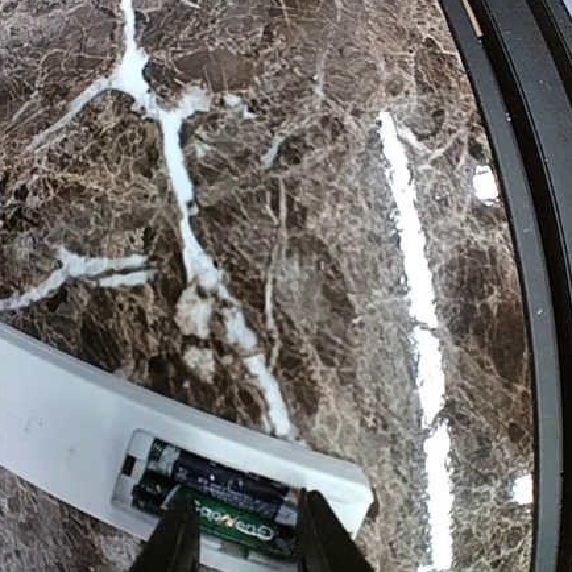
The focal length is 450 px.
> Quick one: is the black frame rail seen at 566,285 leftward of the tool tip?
No.
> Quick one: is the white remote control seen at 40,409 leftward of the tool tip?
Yes.
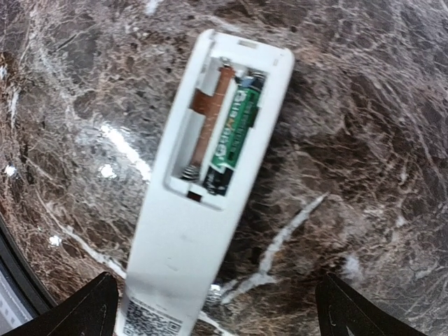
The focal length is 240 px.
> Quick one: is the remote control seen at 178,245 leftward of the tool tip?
Yes.
